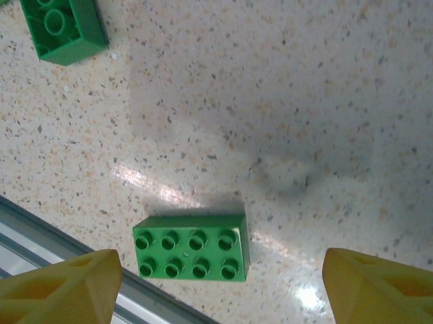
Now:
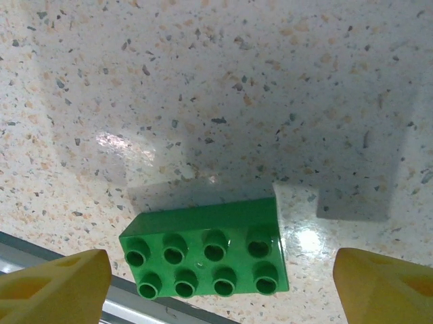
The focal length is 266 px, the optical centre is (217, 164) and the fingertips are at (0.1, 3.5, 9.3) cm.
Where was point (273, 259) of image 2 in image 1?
[235, 255]
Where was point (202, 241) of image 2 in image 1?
[189, 236]
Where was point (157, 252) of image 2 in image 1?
[157, 241]
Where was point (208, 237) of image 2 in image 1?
[193, 234]
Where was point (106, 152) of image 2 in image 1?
[133, 169]
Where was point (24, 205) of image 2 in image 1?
[66, 201]
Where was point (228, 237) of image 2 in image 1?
[207, 235]
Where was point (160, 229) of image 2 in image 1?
[161, 225]
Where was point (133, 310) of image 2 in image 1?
[130, 299]
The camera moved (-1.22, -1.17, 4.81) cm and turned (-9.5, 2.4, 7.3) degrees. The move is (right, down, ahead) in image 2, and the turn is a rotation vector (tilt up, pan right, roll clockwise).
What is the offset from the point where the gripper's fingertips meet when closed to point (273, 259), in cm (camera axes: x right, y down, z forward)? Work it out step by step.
Same point in image 1: (235, 255)
Lens distortion: small
Corrected for the turn = (235, 255) rotated by (9.5, -2.4, -7.3) degrees = (232, 206)
Parallax in y = 206 - 259 = -53 px
Pixels from centre = 206 - 164 = 42 px
Depth = (focal length * move down - pixels from centre * move ahead) / parallax = (266 * (-1.17) - 42 * 4.81) / (-53) = (-311.22 - 202.02) / (-53) = -513.24 / (-53) = 9.7 cm
Right of the camera = (x - centre x) * depth / focal length = (273 - 217) * 9.7 / 266 = 2.0 cm
Down from the camera = (y - centre y) * depth / focal length = (259 - 164) * 9.7 / 266 = 3.5 cm
From the fingertips = (right, down, depth) - fingertips = (2.0, 3.5, 9.7) - (0.1, 3.5, 9.3) = (1.9, 0.0, 0.4) cm
Is that point where the fingertips would close? yes
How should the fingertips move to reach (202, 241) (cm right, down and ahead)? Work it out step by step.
Same point in image 1: (189, 236)
Lens distortion: small
Corrected for the turn = (189, 236) rotated by (9.5, -2.4, -7.3) degrees = (185, 194)
Parallax in y = 194 - 241 = -47 px
Pixels from centre = 194 - 164 = 30 px
Depth = (focal length * move down - pixels from centre * move ahead) / parallax = (266 * (-1.17) - 30 * 4.81) / (-47) = (-311.22 - 144.3) / (-47) = -455.52 / (-47) = 9.7 cm
Right of the camera = (x - centre x) * depth / focal length = (202 - 217) * 9.7 / 266 = -0.5 cm
Down from the camera = (y - centre y) * depth / focal length = (241 - 164) * 9.7 / 266 = 2.8 cm
From the fingertips = (right, down, depth) - fingertips = (-0.5, 2.8, 9.7) - (0.1, 3.5, 9.3) = (-0.6, -0.7, 0.4) cm
Is that point where the fingertips would close? maybe
